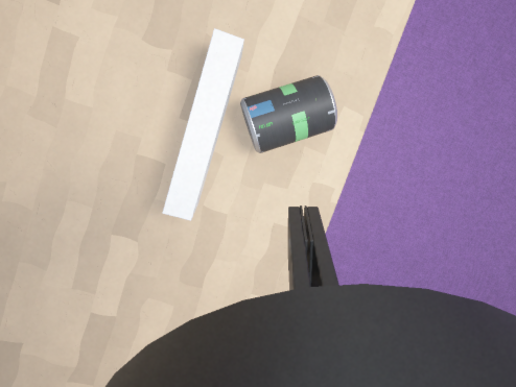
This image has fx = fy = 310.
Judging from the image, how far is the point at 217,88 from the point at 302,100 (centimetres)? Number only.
10.1
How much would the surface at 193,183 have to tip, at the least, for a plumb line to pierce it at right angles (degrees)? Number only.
0
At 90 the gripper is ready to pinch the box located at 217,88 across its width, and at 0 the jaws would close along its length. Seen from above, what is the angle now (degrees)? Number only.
72
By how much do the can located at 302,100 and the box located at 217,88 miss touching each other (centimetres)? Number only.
1.5
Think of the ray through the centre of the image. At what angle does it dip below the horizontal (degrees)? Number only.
77
